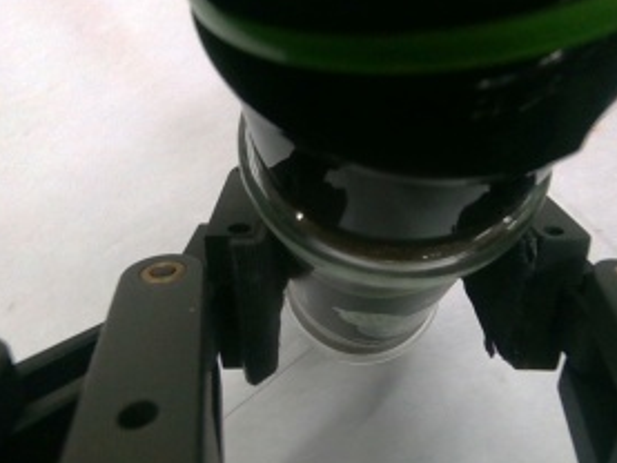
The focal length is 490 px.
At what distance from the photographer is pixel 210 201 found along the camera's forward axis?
0.172 metres

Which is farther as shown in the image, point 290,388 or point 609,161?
point 609,161

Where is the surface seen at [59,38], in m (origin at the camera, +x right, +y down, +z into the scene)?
(-0.101, -0.078, 0.205)

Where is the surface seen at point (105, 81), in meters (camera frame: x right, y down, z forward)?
(-0.079, -0.059, 0.195)

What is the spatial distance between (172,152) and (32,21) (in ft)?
0.302

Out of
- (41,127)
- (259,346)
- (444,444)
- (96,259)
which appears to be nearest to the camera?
(259,346)

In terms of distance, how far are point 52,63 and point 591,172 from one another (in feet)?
0.692

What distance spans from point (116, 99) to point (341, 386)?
13.7cm

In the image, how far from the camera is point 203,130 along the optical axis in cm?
18.4

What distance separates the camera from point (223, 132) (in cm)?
18.3

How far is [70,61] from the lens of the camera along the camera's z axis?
7.88 inches

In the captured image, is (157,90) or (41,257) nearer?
(41,257)

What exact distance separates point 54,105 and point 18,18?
0.050 metres

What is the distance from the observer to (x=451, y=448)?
135 millimetres

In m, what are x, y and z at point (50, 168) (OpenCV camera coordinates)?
(-0.092, -0.023, 0.180)

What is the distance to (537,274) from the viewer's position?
74 mm

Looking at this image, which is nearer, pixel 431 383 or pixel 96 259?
pixel 431 383

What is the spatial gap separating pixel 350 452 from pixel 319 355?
0.029 meters

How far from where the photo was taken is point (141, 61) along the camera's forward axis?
0.199m

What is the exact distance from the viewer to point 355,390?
0.469ft

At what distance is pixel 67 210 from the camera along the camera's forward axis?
173 millimetres

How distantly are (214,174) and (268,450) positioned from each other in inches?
3.70

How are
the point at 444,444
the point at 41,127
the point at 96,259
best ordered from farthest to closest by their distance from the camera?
1. the point at 41,127
2. the point at 96,259
3. the point at 444,444
